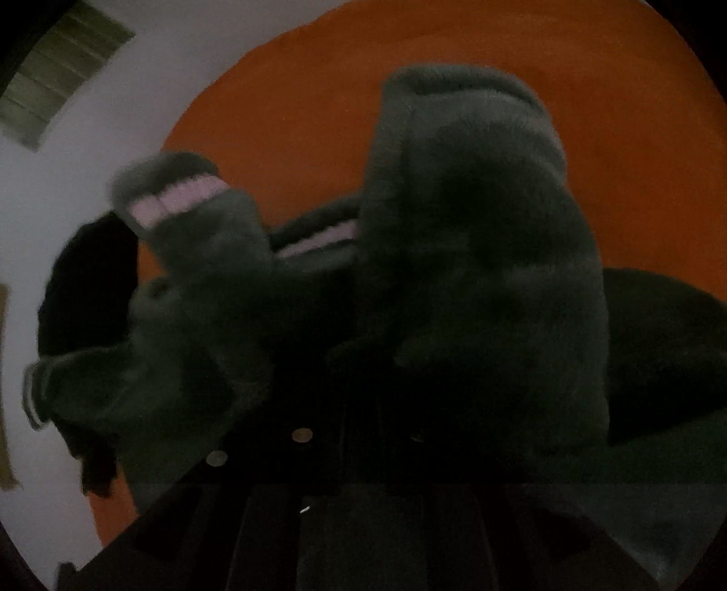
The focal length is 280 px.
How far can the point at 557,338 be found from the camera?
8.5 cm

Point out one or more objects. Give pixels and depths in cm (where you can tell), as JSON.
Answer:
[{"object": "lilac band", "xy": [177, 200]}, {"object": "cardigan", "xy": [477, 227], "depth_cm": 10.4}, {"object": "black garment", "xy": [91, 282]}]

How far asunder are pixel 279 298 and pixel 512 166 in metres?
0.124

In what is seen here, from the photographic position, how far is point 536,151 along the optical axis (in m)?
0.097

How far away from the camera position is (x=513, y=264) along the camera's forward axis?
3.77 inches

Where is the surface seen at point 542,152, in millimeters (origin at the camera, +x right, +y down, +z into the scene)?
(83, -70, 97)

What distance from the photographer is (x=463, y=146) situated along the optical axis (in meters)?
0.107

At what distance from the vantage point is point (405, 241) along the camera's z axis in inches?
4.67

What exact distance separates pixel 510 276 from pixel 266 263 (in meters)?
0.111

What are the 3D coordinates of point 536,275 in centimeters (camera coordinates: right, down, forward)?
(6.5, -1.0, 9.0)

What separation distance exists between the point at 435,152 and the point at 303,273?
85 millimetres

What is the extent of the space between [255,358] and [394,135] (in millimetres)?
134

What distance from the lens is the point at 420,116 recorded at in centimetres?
11.7

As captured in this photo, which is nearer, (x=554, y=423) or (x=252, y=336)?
(x=554, y=423)

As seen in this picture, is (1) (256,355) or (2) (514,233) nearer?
(2) (514,233)

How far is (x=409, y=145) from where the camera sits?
11.8 cm

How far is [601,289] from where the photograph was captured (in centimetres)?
8.1

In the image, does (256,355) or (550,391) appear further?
(256,355)
